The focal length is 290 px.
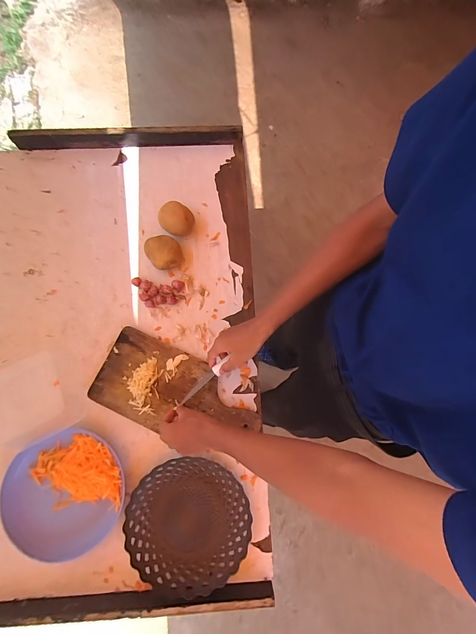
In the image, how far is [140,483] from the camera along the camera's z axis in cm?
56.2

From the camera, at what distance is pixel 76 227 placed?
2.190 ft

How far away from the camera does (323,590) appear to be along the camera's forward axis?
4.127 ft

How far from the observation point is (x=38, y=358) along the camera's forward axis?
61.1 cm

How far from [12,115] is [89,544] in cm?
214.2

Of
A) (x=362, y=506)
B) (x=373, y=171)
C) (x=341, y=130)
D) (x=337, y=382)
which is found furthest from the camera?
(x=341, y=130)

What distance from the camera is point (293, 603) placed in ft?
4.00

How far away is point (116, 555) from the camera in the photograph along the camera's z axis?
1.832 feet

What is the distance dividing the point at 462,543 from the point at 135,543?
0.58 meters

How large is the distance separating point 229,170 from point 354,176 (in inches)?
43.17

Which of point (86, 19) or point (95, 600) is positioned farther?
point (86, 19)

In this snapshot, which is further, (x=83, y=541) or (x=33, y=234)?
(x=33, y=234)

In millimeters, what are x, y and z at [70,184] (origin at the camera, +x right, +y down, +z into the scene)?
(-394, -312, 678)

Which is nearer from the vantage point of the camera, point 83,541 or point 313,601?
point 83,541

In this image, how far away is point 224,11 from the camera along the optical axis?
168.4 centimetres

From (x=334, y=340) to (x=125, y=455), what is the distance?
18.35 inches

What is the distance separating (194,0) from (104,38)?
21.24 inches

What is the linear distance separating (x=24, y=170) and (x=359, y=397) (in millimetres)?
870

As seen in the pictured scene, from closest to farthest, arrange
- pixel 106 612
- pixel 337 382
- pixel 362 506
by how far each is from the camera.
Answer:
pixel 362 506, pixel 337 382, pixel 106 612

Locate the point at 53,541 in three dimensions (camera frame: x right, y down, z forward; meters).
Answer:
(-0.340, 0.415, 0.534)

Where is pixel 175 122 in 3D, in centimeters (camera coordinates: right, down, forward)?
(-36.5, -113.1, 167.7)

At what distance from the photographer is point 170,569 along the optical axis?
0.55 m

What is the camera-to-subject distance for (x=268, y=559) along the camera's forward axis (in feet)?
1.84
